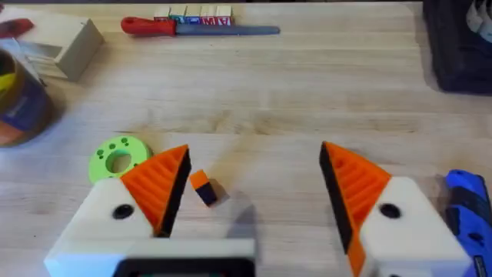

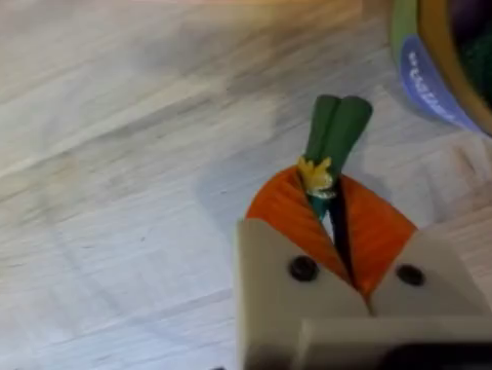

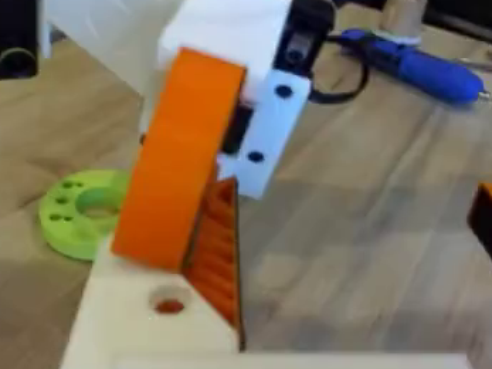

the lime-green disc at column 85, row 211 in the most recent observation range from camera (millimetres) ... 402
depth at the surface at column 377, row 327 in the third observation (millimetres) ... 360
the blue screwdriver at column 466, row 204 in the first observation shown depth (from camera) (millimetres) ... 351
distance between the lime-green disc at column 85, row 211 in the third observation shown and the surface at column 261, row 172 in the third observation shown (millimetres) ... 214
